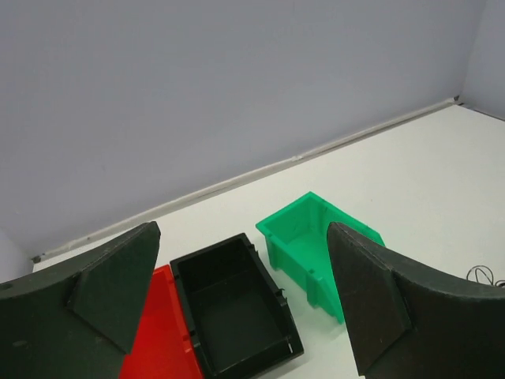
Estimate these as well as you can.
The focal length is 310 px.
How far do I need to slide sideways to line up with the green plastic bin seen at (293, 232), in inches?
Right by 2.9 in.
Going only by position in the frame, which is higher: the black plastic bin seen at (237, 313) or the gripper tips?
The gripper tips.
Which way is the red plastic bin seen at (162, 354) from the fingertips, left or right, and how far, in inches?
Left by 4.7 in.
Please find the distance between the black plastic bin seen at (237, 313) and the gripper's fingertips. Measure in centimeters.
About 34.1 cm.
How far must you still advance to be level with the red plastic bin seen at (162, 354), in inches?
About 0.4 in.
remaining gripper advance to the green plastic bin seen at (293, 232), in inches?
About 8.0 in.
